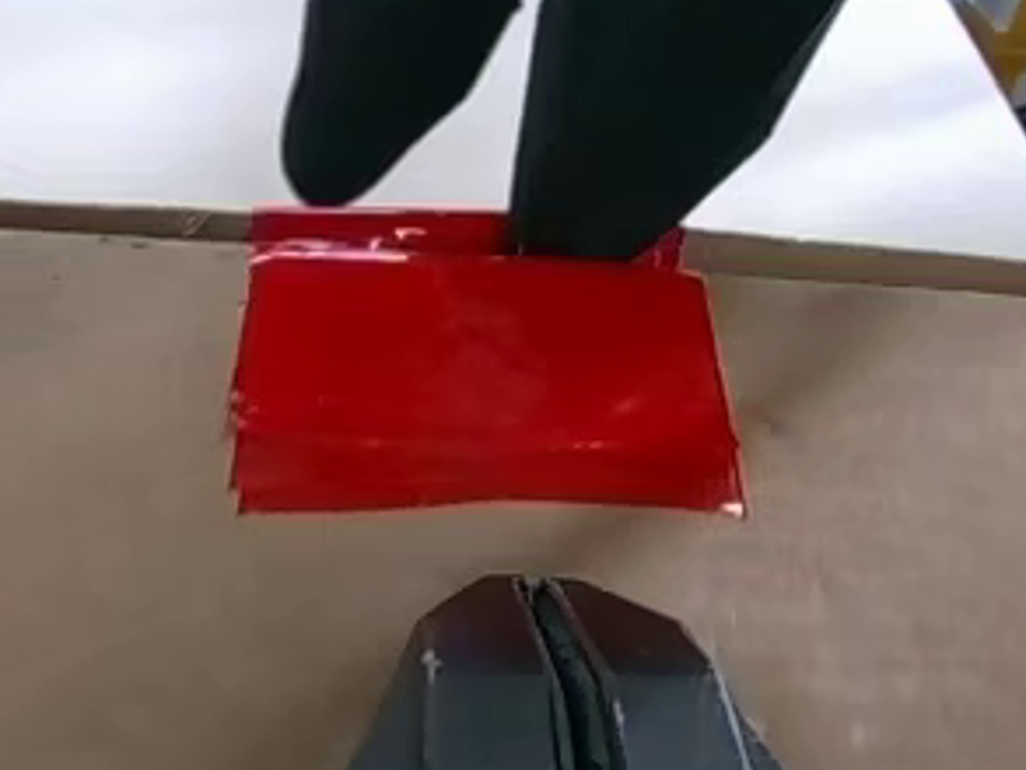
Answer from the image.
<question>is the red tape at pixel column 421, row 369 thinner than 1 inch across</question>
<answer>no</answer>
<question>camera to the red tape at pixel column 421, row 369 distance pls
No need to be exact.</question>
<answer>5 inches</answer>
